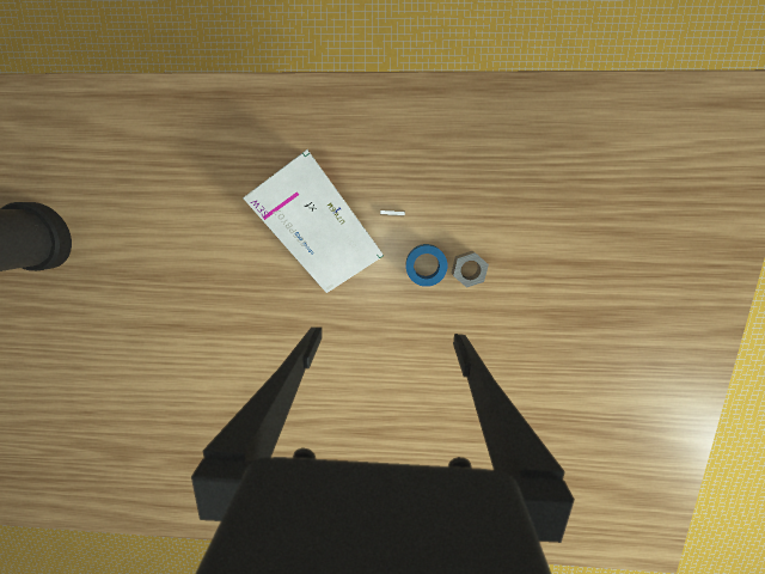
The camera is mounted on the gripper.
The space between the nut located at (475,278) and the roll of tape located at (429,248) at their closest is 9 mm.
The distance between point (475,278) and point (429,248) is 68 mm.
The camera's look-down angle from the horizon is 76 deg.
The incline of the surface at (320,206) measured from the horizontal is 18 deg.
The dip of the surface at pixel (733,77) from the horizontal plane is 3 deg.
